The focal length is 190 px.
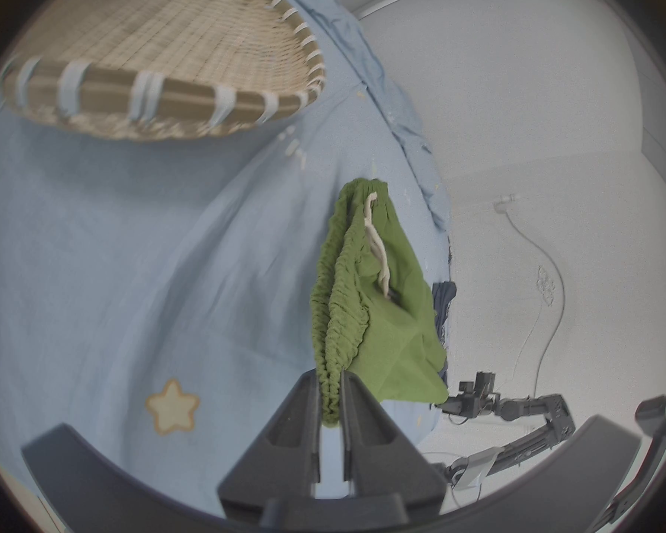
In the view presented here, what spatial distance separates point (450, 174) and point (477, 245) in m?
0.928

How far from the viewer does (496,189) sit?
1207mm

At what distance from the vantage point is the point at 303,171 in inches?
7.51

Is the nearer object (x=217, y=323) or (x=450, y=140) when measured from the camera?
(x=217, y=323)

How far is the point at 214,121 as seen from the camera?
0.208 feet

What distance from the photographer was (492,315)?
803 mm

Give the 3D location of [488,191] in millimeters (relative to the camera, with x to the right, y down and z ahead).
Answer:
(1253, -608, 1250)

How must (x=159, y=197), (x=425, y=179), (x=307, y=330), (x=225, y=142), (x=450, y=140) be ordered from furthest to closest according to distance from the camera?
(x=450, y=140)
(x=425, y=179)
(x=307, y=330)
(x=225, y=142)
(x=159, y=197)

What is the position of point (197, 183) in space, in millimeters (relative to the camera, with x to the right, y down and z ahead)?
(-90, -56, 107)

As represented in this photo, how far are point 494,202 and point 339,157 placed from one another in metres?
1.466

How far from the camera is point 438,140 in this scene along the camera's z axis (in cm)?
134.0

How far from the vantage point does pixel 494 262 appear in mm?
929

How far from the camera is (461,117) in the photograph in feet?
3.646

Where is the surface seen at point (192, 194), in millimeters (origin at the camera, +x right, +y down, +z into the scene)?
(-91, -47, 104)

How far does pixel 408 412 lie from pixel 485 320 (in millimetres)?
755

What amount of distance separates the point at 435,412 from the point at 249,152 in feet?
3.188

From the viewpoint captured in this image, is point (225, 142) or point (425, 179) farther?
point (425, 179)

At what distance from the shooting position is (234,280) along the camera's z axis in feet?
0.409

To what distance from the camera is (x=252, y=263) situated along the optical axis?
0.453 feet

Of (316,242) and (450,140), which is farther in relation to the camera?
(450,140)

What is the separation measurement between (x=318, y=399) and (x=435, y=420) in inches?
35.68

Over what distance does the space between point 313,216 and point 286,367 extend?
14.6 cm

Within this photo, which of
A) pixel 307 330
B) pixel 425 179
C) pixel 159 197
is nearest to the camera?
pixel 159 197
